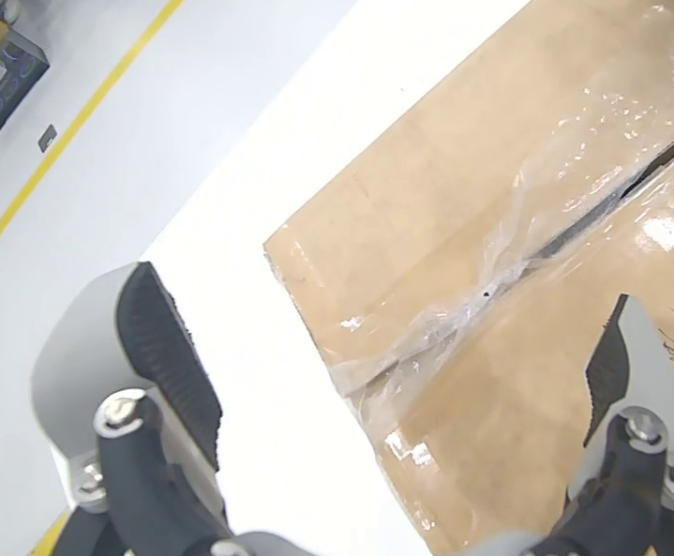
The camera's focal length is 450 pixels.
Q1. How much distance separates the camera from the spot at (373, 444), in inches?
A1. 8.4 in.

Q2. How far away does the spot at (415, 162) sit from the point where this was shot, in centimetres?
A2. 25.1 cm.

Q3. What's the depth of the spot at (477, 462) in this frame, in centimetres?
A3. 19.0 cm.

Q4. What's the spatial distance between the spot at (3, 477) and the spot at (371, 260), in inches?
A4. 79.2 in.

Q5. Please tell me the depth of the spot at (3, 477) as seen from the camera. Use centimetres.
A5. 167.9 cm.

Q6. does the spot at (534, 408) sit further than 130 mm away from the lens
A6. Yes.

